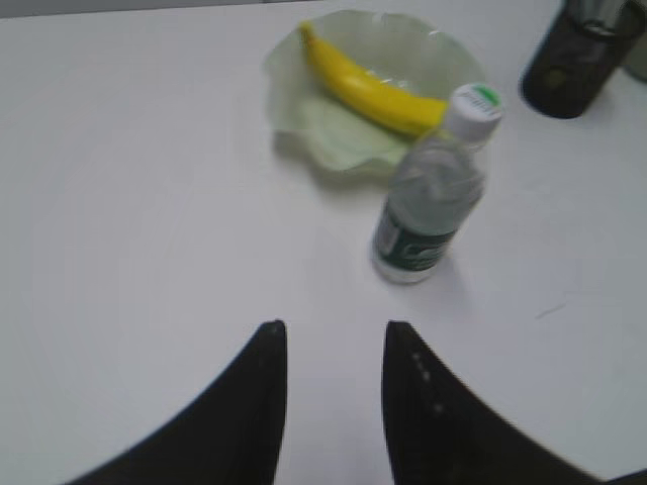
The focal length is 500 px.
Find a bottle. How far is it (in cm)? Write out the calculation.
Location: (437, 184)
Opposite edges: (402, 159), (473, 206)
Span in pixels = sqrt((473 - 402)**2 + (206 - 159)**2) = 85 px
Actual span ~ 5.5 cm
Depth = focal length * actual span / span in pixels = 500 * 5.5 / 85 = 32.4 cm
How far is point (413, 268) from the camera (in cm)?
37.4
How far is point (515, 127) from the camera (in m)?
0.516
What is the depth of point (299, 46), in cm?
47.9
